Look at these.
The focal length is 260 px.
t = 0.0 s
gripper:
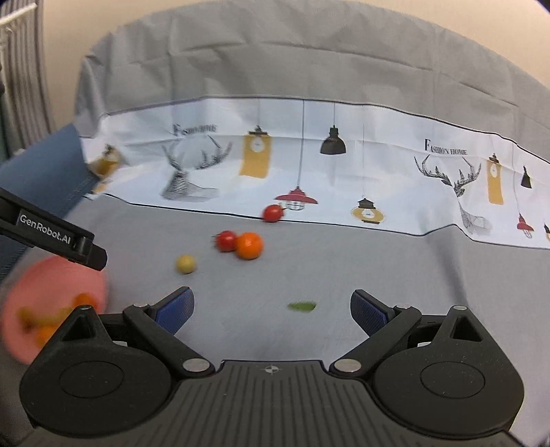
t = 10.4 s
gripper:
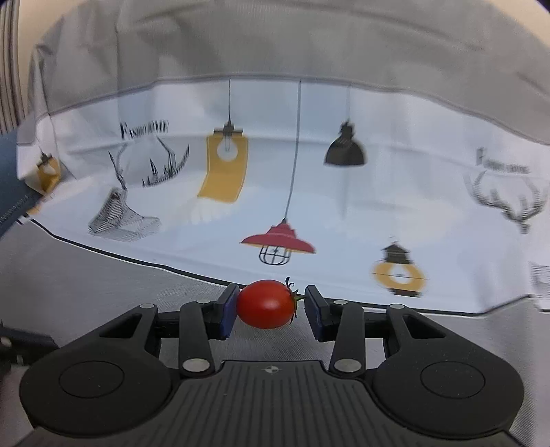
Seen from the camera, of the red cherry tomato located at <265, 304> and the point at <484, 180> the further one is the point at <484, 180>.
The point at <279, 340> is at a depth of 19.4 centimeters.
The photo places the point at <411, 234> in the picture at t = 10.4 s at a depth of 28.7 centimeters.
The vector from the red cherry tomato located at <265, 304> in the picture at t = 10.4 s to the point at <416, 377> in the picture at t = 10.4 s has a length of 8.7 centimeters.
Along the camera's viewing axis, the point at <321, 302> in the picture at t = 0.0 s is 30.4 centimeters out.
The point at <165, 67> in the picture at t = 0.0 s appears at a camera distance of 47.3 centimeters.
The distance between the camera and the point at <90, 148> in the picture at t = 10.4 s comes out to 37.8 centimeters.
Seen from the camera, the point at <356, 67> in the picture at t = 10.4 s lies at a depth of 29.6 centimeters.
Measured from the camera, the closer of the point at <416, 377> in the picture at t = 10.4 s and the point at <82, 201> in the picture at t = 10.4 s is the point at <416, 377> in the picture at t = 10.4 s.
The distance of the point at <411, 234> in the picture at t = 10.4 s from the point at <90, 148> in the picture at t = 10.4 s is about 54.7 centimeters.
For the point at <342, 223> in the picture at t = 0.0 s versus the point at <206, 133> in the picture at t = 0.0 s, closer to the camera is the point at <342, 223> in the picture at t = 0.0 s.
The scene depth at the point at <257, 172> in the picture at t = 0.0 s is 53.9 centimeters.
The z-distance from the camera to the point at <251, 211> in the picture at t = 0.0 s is 45.0 centimeters.
